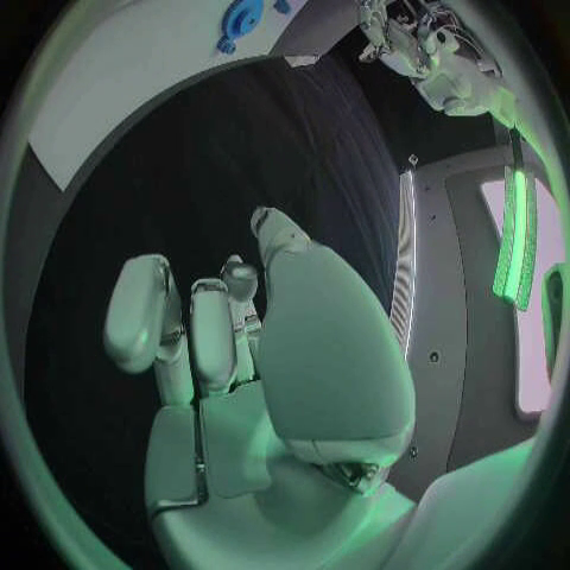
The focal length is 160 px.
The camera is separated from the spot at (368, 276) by 120.8 cm.
